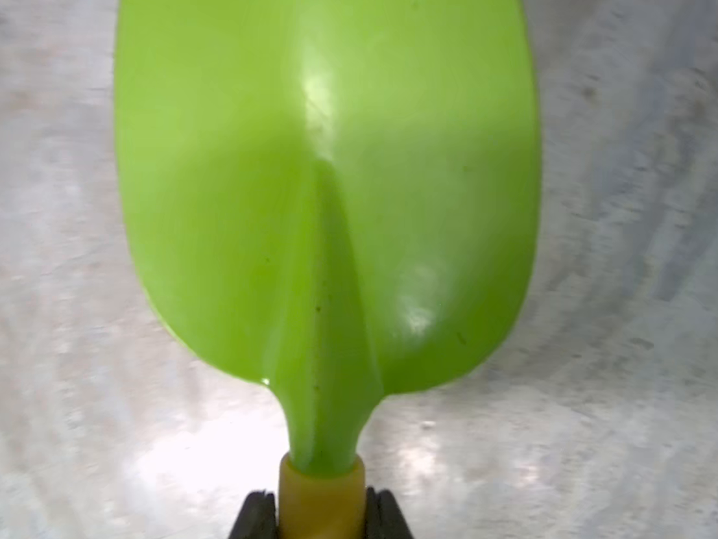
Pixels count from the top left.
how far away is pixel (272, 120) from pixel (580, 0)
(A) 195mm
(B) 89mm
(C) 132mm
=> (B) 89mm
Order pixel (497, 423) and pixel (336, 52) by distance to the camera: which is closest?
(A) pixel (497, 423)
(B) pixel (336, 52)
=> (B) pixel (336, 52)
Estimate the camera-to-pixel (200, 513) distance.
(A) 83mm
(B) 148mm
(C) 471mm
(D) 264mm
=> (B) 148mm
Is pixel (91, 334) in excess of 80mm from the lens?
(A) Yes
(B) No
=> (A) Yes
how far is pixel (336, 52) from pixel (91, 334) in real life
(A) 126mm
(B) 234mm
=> (A) 126mm
